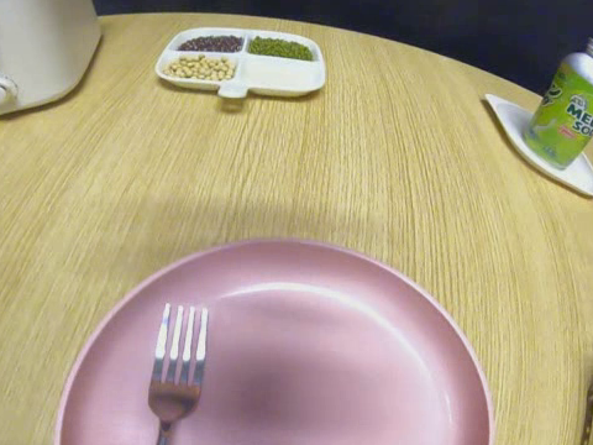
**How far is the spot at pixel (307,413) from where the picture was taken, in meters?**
0.176 meters.

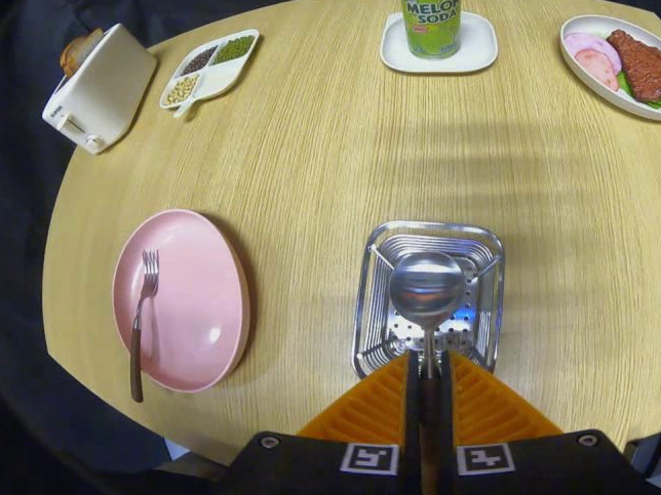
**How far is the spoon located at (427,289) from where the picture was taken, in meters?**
0.147 meters.

